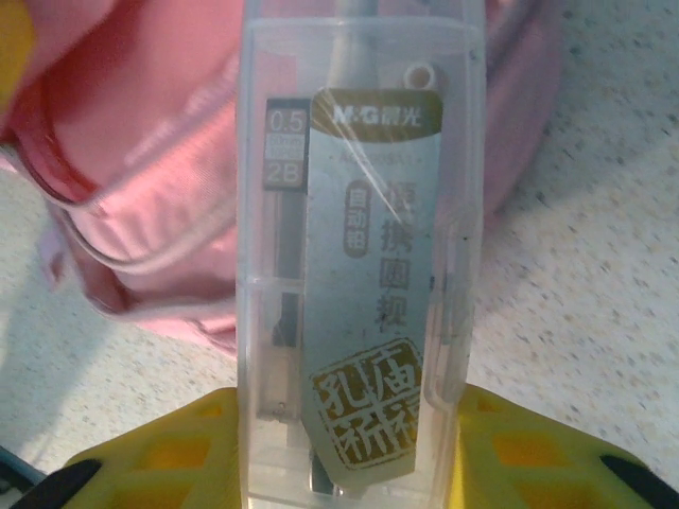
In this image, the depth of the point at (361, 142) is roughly 8 cm.
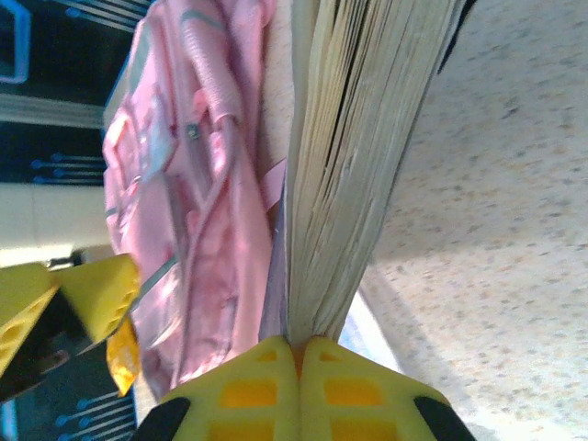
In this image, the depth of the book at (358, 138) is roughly 9 cm.
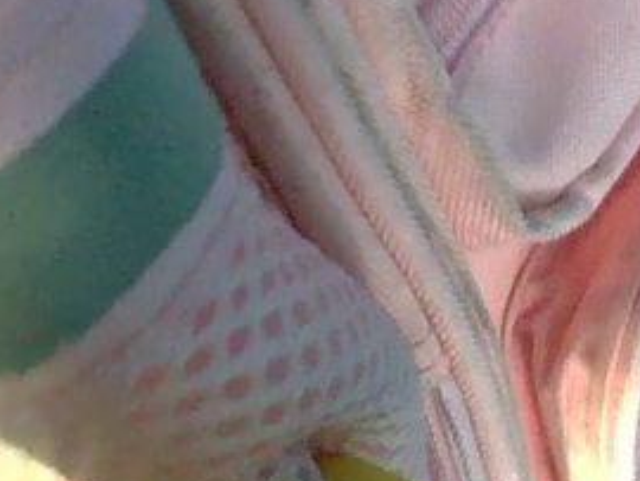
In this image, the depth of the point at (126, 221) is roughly 7 cm.
